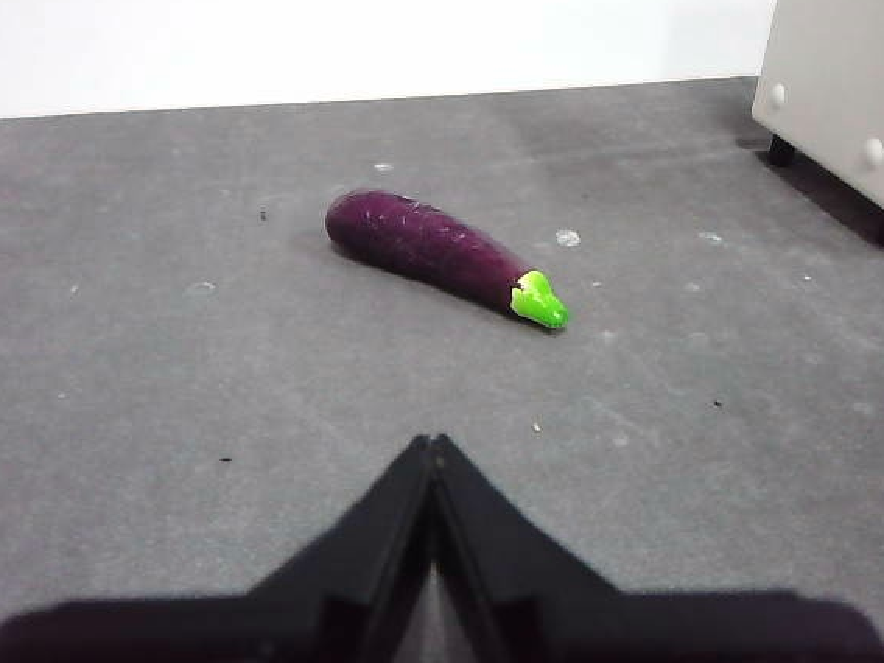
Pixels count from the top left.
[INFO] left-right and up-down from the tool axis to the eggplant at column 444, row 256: 0.3 inches to the right, 1.3 inches down
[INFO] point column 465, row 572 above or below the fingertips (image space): below
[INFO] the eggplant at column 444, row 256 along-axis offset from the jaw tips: 10.6 inches
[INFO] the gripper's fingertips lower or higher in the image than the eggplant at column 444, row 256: lower
